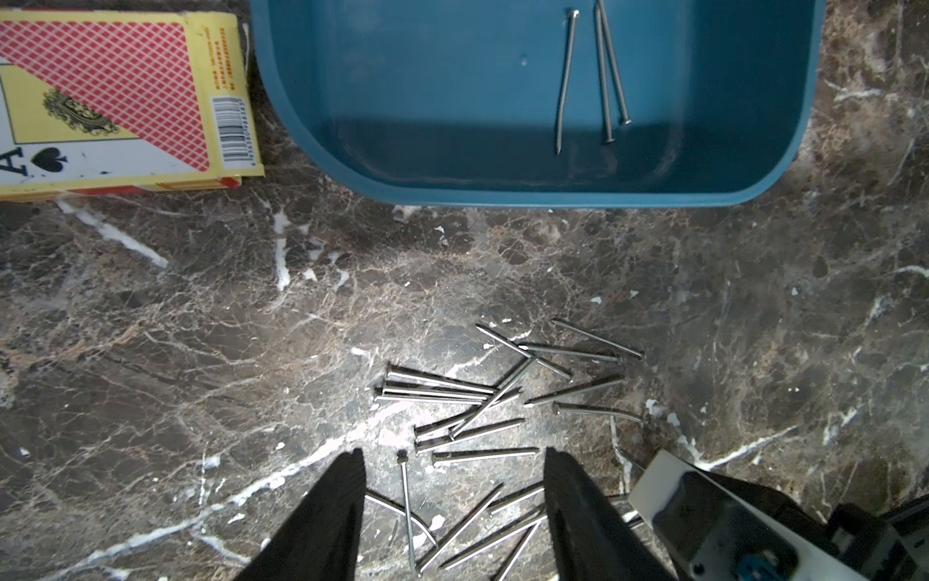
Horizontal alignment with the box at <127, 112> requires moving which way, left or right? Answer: Left, as far as I can tell.
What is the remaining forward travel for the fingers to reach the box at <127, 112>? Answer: 3.6 inches along the approach axis.
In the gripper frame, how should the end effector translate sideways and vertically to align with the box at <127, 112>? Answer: Move 5.5 inches to the left and 3.4 inches up.
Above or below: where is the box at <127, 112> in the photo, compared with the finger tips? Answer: The box at <127, 112> appears above the finger tips in the photo.
